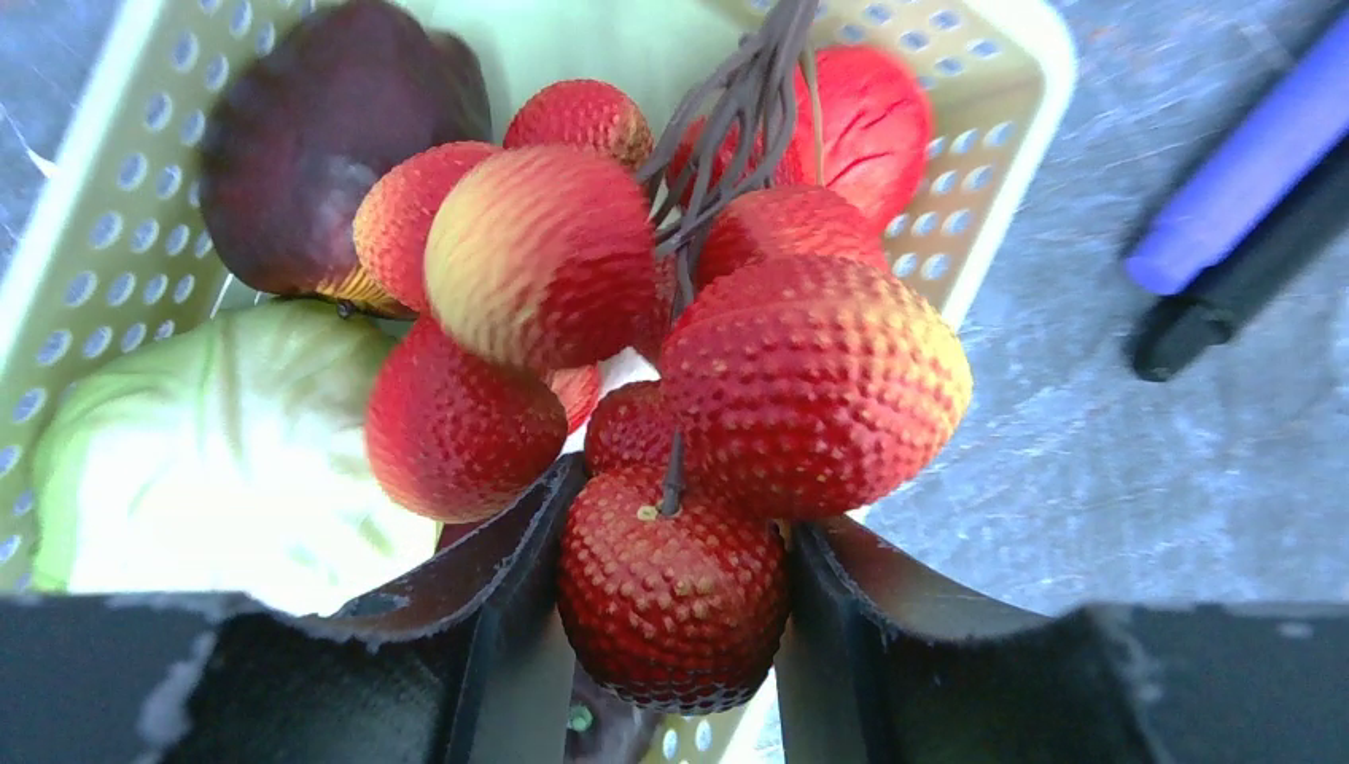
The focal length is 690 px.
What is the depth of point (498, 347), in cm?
11.6
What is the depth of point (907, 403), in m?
0.091
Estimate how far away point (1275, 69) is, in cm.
31.5
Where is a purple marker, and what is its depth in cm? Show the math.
Position in the image: (1295, 126)
Opposite edges: (1229, 136), (1287, 190)
Apparent span = sqrt((1287 - 1229)**2 + (190 - 136)**2) = 79 px
Real span ~ 3.3 cm
Depth = focal length * real span / apparent span = 690 * 3.3 / 79 = 28.8 cm
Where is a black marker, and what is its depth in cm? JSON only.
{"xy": [1197, 319], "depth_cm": 29.7}
